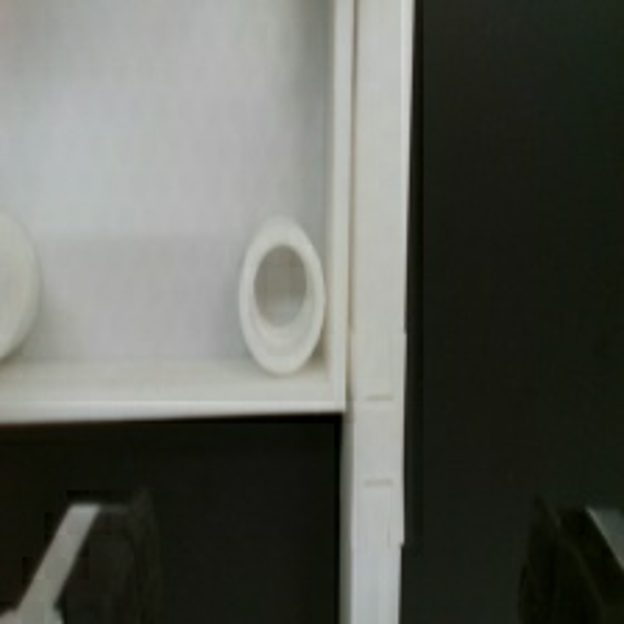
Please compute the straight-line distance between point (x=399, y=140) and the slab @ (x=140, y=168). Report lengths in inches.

around 4.1in

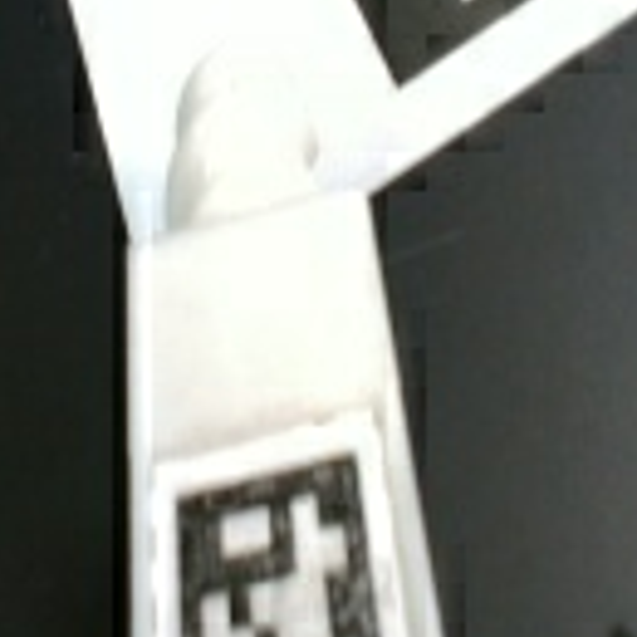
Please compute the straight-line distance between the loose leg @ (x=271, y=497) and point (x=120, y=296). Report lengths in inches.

around 2.3in

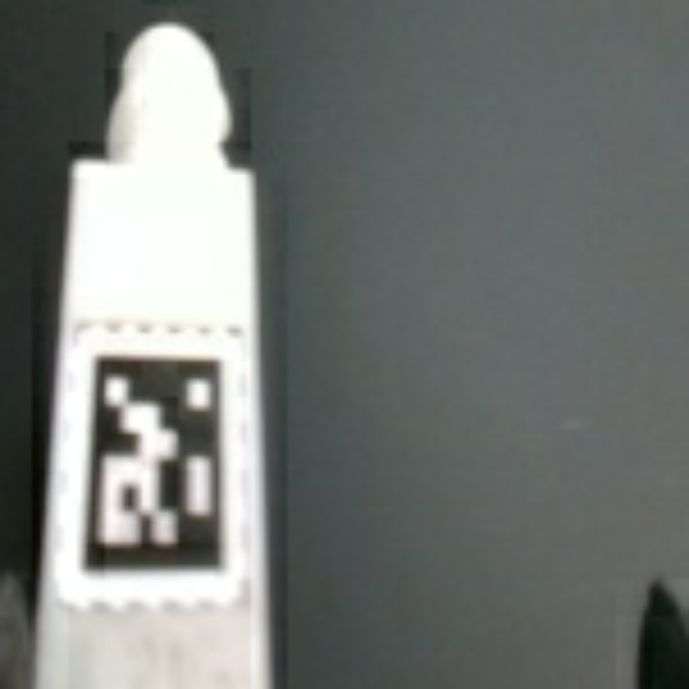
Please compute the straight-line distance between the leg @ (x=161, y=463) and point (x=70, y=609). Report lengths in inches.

around 0.7in

